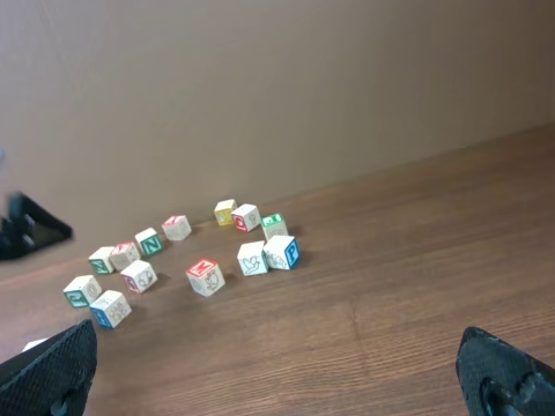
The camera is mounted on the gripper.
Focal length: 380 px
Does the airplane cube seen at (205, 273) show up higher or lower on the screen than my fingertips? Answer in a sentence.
The airplane cube seen at (205, 273) is higher in the photo.
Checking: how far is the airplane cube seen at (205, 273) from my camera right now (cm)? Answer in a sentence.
That's 43.7cm.
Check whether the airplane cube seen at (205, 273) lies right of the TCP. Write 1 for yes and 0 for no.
0
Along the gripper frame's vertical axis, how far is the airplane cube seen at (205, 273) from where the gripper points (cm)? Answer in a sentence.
It's 18.1cm down in the gripper's frame.
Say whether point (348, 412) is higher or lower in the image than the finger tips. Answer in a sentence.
Point (348, 412) is lower in the image.
